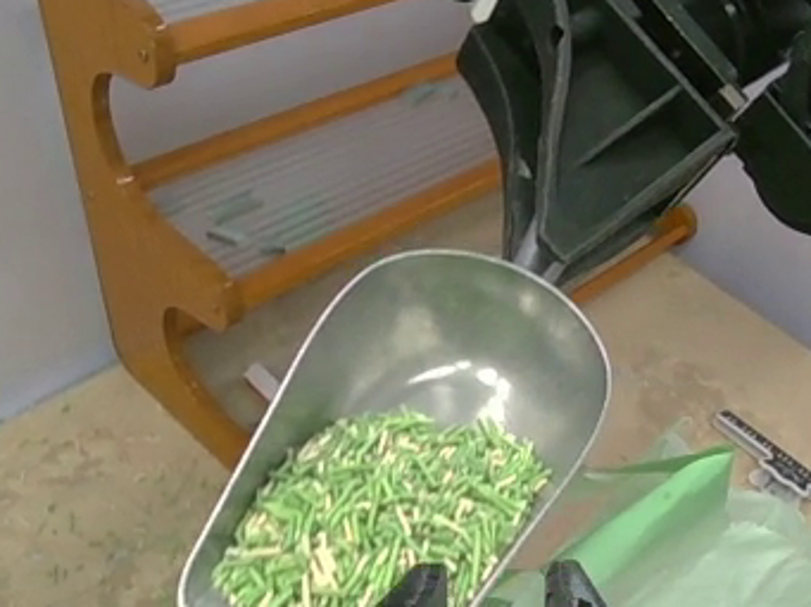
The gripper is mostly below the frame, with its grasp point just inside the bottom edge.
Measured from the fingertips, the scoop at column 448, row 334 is 14.1 cm away.
